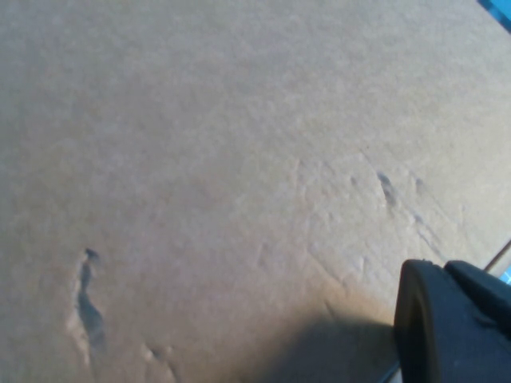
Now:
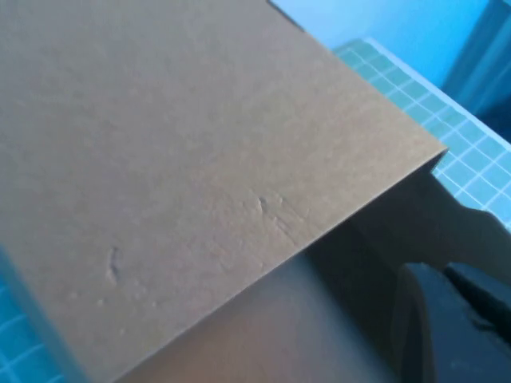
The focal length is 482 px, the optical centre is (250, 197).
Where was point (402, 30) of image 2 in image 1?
out of view
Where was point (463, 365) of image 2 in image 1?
on the gripper
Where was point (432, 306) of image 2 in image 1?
on the gripper
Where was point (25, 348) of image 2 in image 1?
out of view
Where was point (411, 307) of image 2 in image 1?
on the gripper
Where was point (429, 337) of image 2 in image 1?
on the gripper
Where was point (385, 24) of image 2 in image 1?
out of view
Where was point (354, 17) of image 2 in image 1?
out of view
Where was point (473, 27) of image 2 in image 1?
out of view
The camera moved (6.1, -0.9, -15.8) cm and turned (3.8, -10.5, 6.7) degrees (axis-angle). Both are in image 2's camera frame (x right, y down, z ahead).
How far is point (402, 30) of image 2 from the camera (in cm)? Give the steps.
In image 1: out of view, so can't triangulate
Estimated depth ~ 81.6 cm
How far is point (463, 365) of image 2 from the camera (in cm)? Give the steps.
In image 1: it moves with the camera, so can't triangulate
Estimated depth ~ 7.2 cm
